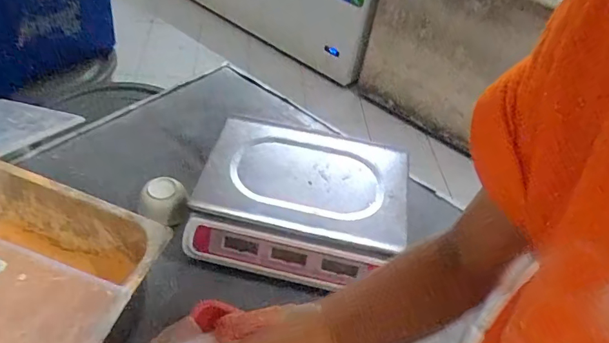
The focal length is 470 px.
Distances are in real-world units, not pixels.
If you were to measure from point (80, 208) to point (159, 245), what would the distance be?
0.485 feet

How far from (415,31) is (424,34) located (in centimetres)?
3.8

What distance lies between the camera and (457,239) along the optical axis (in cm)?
41.8

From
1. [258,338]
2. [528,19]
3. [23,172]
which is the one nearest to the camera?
[258,338]

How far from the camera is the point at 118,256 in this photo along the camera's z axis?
670mm

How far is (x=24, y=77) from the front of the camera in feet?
4.223

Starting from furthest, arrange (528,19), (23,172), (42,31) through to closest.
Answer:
(528,19) → (42,31) → (23,172)

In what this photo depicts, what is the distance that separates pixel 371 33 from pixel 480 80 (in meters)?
0.491

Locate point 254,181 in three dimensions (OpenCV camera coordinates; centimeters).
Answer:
(-7.9, 1.6, 73.0)

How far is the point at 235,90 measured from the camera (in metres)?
1.162

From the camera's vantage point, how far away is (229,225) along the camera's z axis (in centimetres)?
69.1

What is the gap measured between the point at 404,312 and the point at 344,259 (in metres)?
0.271

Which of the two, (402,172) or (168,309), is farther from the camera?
(402,172)

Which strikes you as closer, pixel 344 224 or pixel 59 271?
pixel 59 271

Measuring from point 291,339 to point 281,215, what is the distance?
288mm

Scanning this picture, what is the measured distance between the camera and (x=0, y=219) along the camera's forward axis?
0.688 metres

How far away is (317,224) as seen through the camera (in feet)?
2.285

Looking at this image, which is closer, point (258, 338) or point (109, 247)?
point (258, 338)

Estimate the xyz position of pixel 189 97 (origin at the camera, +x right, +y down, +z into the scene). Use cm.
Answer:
(-27.5, -17.8, 110.7)

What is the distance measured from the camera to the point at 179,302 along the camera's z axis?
695mm

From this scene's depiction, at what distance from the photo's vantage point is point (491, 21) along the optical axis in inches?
73.13

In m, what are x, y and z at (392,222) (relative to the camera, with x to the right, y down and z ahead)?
(0.133, 0.078, 0.722)

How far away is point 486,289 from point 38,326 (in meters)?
0.460
